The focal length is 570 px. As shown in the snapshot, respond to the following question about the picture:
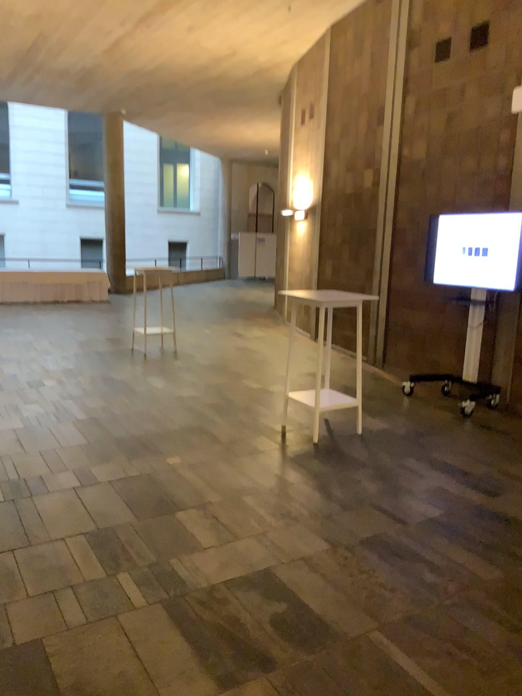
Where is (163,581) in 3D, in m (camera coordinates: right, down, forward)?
(-0.45, 1.11, 2.64)

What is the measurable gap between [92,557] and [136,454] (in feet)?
4.49

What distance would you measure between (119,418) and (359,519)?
2.41 metres

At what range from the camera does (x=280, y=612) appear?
2.46 metres

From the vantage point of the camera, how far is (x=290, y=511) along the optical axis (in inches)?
133

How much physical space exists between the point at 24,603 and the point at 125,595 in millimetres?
423

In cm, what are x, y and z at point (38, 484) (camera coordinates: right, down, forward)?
(-139, 90, 360)

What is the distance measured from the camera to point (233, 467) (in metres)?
4.00

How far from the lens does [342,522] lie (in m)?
3.26

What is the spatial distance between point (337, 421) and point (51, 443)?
227 centimetres

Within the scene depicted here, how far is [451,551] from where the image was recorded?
2969 mm

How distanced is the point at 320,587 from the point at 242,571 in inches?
15.1

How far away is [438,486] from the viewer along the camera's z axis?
3.75 m

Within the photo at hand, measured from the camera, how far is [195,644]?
88.5 inches

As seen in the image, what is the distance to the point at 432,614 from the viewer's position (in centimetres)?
247

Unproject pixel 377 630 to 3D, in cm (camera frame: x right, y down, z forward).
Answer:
(49, 120, 237)

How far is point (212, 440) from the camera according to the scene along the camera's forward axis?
4.49 metres
